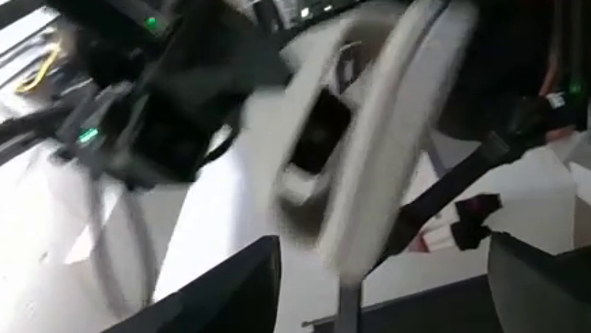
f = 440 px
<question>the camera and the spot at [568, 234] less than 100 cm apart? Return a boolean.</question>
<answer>False</answer>
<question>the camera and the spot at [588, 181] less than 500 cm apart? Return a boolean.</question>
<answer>True</answer>
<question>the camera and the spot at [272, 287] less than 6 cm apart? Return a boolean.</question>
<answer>False</answer>
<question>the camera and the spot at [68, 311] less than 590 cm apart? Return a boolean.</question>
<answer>True</answer>
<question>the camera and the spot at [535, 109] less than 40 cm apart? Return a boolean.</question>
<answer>False</answer>
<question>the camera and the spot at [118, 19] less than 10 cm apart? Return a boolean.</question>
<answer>False</answer>
